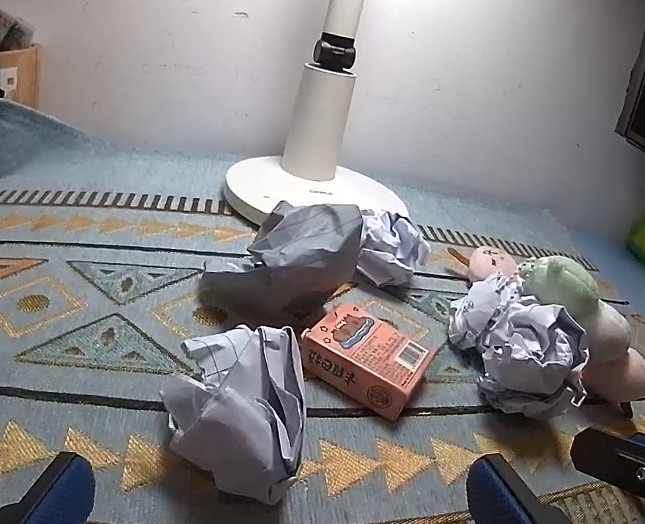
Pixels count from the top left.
Prompt: Out of pixel (219, 330) and pixel (385, 12), which one is the farther away? Reply in plain English.
Response: Looks like pixel (385, 12).

Prompt: How much deeper does pixel (223, 251) sit in the image than pixel (353, 433)? Reply in plain English.
Response: Pixel (223, 251) sits 10.5 centimeters further back.

Prompt: Find the depth of pixel (94, 231). Reply in plain English.
Response: About 28.2 centimeters from the camera.

Prompt: Is the distance from the camera to pixel (410, 284) greater than the distance to pixel (542, 442)? Reply YES or NO.
Response: YES

Prompt: What is the true 3D distance from pixel (219, 330) to pixel (94, 231)? Reply in plain English.
Response: That's roughly 13.0 centimeters.

